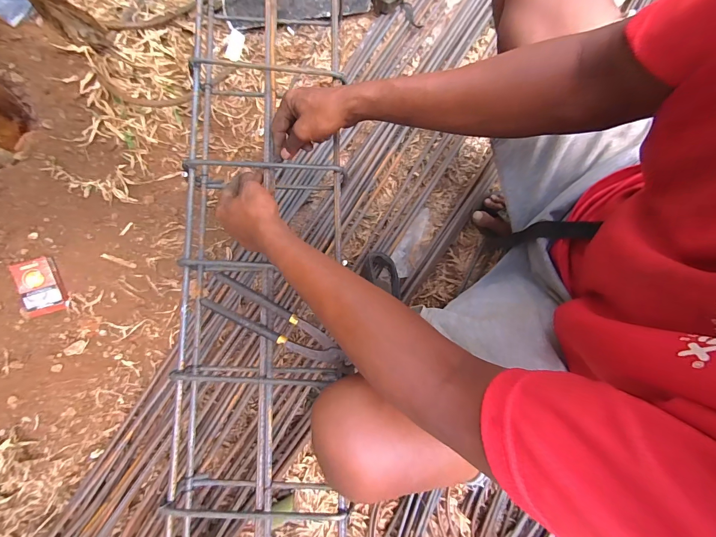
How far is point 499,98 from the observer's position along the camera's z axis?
354 millimetres

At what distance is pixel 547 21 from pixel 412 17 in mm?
550

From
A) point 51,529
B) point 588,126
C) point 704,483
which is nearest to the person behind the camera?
point 704,483

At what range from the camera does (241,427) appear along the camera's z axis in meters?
0.68

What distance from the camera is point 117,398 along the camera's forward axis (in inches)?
24.92

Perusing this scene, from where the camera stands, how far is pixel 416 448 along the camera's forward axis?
289 millimetres

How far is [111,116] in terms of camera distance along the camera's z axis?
642mm

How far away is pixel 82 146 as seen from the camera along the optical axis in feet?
2.05

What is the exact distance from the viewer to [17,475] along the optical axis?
22.64 inches

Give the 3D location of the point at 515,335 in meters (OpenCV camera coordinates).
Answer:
(0.169, 0.072, 0.354)

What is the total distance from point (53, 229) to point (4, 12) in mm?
443

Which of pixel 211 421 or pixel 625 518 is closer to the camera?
pixel 625 518

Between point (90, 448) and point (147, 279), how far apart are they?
0.33 metres

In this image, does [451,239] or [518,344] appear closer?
[518,344]

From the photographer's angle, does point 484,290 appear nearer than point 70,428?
Yes

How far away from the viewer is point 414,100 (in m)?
0.39

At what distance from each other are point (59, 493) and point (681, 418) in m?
0.91

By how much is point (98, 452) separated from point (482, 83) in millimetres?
870

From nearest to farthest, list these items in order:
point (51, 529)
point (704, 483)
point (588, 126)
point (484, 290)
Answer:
point (704, 483), point (588, 126), point (484, 290), point (51, 529)

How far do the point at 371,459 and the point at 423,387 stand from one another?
0.09m

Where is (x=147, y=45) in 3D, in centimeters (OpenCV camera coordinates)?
(-45.5, -48.2, 71.6)

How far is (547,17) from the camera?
0.45 metres

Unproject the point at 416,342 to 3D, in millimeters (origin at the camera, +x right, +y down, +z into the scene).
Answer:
(47, 60, 268)
